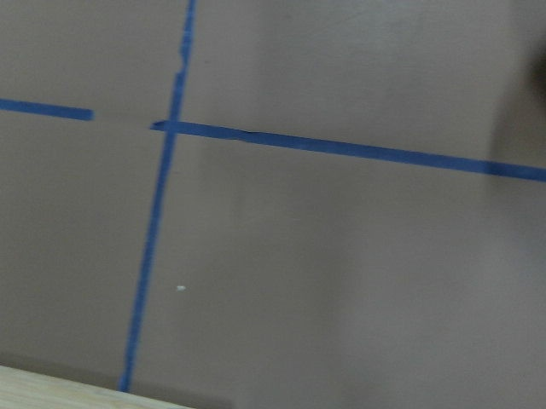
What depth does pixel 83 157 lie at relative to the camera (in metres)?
0.342

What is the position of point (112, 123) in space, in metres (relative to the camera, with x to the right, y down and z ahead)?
(-0.139, -0.069, 0.339)

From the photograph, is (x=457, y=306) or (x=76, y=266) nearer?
(x=457, y=306)

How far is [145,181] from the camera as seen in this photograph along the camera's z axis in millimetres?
334

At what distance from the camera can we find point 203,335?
1.072ft

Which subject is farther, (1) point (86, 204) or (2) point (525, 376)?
(1) point (86, 204)

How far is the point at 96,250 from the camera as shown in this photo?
340 millimetres

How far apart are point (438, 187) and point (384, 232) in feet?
0.176

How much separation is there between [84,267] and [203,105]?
0.174m

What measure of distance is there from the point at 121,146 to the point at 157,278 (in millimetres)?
117

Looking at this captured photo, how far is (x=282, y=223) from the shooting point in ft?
1.046

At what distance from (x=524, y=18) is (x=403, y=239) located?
190 millimetres

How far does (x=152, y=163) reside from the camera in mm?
334

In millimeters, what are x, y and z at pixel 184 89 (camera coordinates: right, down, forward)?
(-75, -95, 330)

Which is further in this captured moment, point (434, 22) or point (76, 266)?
point (76, 266)

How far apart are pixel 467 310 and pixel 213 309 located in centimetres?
19.9

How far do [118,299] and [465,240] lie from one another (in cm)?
28.6

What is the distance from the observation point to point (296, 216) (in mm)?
318

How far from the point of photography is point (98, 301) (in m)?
0.339

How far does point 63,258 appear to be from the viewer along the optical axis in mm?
344

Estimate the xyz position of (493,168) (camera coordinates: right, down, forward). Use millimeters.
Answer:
(166, -27, 299)
